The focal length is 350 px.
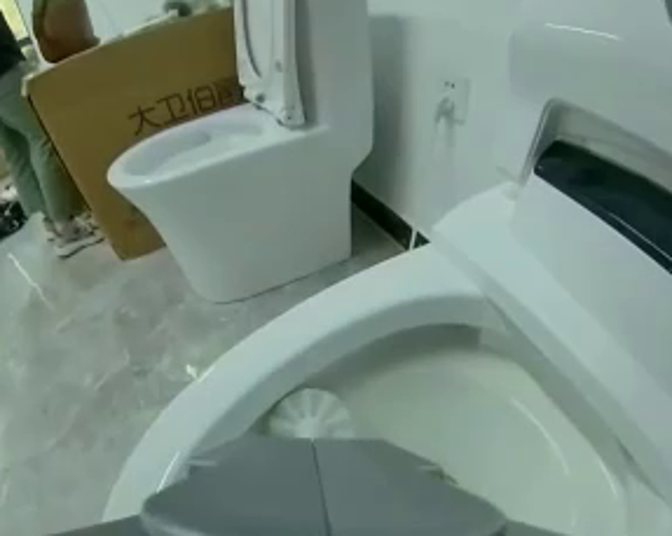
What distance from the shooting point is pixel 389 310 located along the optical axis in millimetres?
321

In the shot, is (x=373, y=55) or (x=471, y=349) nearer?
(x=471, y=349)

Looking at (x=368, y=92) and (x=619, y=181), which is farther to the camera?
(x=368, y=92)

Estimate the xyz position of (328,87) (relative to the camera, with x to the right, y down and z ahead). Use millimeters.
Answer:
(-11, -352, 670)

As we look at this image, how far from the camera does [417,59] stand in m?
0.685

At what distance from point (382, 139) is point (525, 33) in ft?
2.258

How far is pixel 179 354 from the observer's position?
79.1 centimetres

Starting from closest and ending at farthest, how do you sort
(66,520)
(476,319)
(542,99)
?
1. (542,99)
2. (476,319)
3. (66,520)

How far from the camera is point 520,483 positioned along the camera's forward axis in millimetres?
312

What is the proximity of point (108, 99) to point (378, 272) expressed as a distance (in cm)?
94.6

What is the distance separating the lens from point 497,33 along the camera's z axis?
49.4cm

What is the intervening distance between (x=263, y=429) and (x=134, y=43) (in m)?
1.020

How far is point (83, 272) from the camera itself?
3.611 feet

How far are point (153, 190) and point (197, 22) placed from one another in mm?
555

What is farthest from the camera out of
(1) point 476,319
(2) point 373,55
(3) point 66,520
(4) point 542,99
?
(2) point 373,55

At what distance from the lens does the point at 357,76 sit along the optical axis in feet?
2.228

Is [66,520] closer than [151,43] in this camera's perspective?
Yes

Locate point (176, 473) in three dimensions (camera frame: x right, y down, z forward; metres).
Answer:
(-0.113, 0.143, 0.209)

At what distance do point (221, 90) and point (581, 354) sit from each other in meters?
1.081

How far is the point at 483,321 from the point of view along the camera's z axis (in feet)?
1.092

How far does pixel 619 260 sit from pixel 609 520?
22.8 centimetres

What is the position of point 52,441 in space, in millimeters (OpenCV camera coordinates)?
(-663, 382, 619)

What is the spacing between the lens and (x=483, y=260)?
0.315 metres
